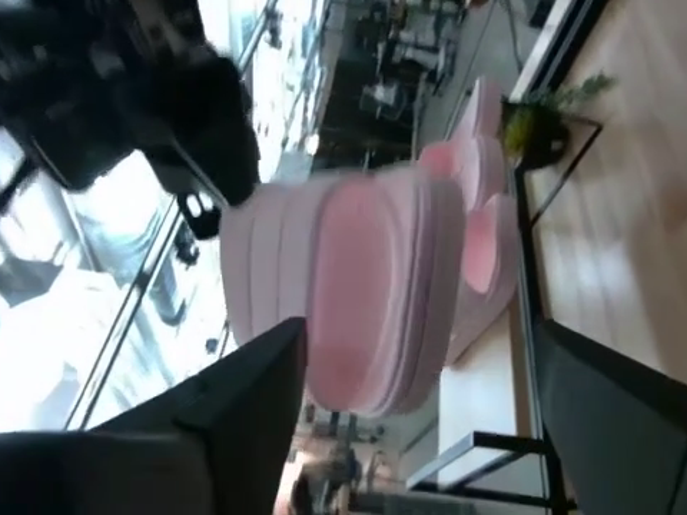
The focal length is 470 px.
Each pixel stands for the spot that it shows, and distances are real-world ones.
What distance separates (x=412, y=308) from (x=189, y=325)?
4.274 meters

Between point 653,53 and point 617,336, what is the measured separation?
30.9 centimetres

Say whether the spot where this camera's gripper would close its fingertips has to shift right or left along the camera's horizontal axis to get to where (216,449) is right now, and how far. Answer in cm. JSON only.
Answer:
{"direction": "left", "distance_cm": 3.6}

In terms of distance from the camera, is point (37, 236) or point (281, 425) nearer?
point (281, 425)

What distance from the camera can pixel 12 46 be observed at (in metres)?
0.223

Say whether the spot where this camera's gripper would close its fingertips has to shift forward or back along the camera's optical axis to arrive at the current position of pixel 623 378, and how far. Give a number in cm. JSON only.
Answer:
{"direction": "back", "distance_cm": 3.8}

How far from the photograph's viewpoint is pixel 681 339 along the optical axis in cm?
36.2

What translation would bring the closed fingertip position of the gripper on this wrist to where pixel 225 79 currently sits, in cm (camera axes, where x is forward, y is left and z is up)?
(10.6, 7.3, 10.0)

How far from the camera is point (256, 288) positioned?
19.9 centimetres

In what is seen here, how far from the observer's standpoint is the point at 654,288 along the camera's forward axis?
40.5 cm

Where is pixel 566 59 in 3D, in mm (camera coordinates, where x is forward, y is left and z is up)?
(672, -337, 300)

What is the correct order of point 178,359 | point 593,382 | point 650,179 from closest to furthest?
point 593,382 < point 650,179 < point 178,359

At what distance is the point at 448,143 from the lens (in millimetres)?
588

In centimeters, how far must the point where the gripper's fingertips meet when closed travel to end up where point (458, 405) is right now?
39.1

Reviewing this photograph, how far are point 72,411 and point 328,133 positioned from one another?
3182 mm

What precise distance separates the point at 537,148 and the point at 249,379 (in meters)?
0.674

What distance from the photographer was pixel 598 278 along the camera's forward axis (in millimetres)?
502

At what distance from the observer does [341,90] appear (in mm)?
4749

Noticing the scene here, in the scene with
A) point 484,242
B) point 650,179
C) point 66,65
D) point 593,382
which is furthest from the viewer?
point 650,179

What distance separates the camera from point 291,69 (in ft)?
15.375

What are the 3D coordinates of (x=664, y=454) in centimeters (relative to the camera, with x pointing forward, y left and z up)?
(5.9, -4.4, -2.7)

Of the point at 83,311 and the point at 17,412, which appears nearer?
the point at 17,412

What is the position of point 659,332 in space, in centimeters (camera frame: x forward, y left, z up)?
(39.0, -28.4, -6.8)

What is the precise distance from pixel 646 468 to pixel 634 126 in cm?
53.2

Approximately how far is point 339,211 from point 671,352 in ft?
1.175

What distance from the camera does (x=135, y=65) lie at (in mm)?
223

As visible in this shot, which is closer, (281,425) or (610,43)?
(281,425)
